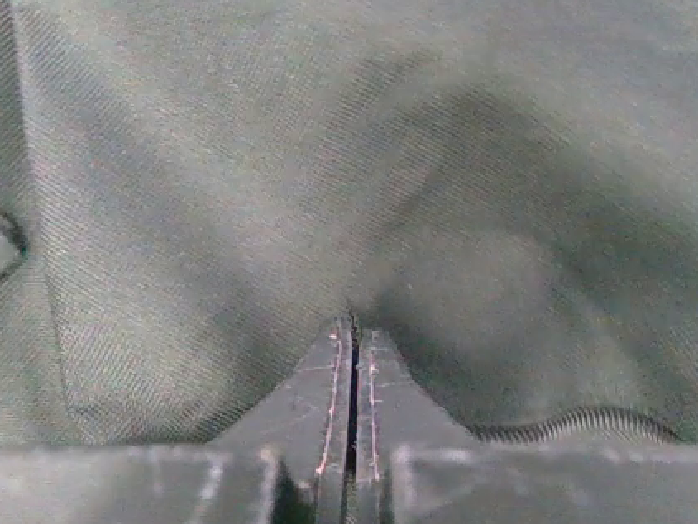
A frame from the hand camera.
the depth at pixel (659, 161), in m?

0.129 m

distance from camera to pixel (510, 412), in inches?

6.0 in

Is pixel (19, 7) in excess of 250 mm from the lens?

No

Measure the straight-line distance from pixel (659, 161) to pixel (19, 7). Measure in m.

0.148 m

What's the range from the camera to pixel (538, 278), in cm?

14.6 cm

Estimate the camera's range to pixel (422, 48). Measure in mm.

138 mm

